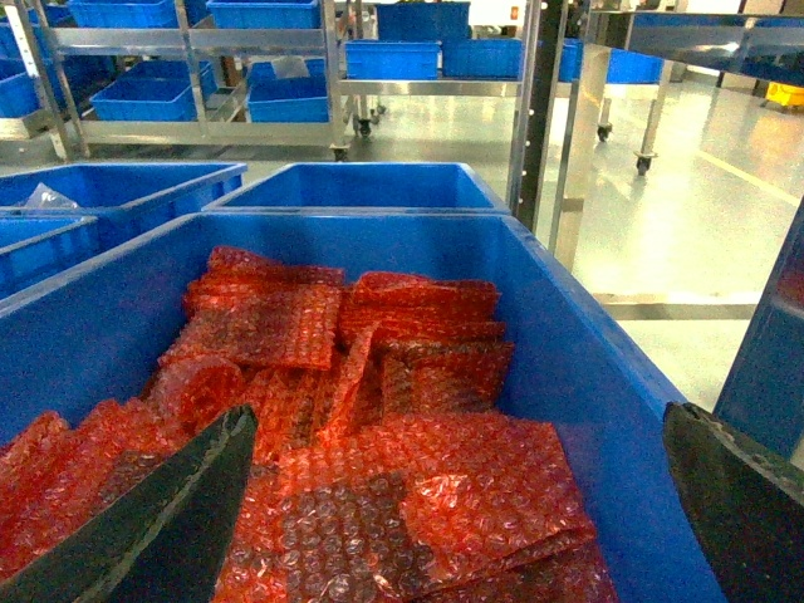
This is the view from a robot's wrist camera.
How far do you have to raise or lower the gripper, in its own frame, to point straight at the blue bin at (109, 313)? 12.0 cm down
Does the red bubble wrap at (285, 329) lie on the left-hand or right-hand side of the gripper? left
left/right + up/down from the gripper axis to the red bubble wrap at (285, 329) 11.9 cm to the left and 15.9 cm down
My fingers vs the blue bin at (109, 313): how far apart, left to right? 23.8 cm to the left
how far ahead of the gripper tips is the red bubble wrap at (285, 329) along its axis approx. 28.6 cm
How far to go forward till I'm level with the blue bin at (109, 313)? approx. 24.6 cm
